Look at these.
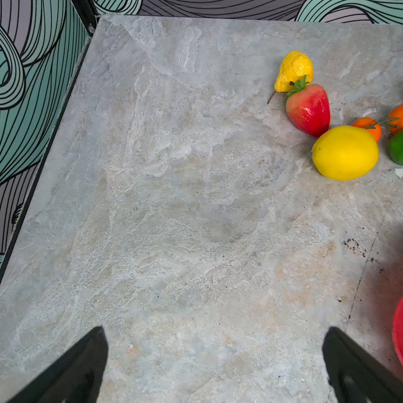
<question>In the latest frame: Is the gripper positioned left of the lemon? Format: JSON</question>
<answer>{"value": true}</answer>
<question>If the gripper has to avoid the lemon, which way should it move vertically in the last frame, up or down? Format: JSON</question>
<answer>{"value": "down"}</answer>
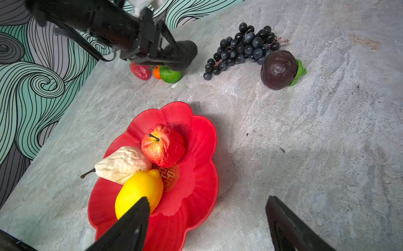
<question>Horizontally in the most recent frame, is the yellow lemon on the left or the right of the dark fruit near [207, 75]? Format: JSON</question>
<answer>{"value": "left"}</answer>
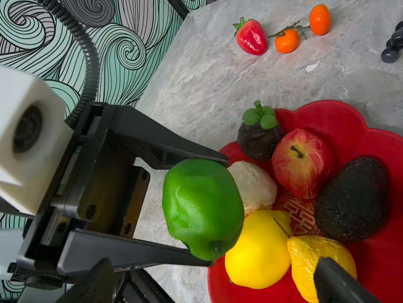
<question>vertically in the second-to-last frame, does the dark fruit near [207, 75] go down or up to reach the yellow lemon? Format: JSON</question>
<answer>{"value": "down"}</answer>
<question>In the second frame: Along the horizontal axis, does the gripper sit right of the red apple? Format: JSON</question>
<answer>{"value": true}</answer>
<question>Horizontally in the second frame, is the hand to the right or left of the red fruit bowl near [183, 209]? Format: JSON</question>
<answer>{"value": "right"}</answer>
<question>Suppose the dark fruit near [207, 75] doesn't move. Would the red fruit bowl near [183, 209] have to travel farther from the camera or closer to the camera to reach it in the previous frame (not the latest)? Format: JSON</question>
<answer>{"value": "farther"}</answer>
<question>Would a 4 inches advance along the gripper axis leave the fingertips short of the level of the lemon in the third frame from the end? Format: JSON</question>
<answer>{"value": true}</answer>
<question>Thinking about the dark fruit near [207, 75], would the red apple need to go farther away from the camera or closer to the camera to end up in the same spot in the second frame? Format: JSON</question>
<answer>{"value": "farther"}</answer>
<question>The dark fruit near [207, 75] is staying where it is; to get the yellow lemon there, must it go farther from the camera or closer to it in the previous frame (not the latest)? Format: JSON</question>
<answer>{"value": "farther"}</answer>
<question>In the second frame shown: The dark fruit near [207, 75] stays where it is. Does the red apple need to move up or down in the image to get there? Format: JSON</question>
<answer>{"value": "up"}</answer>
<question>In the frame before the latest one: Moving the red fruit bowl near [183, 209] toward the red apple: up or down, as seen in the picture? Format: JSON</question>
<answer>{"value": "up"}</answer>
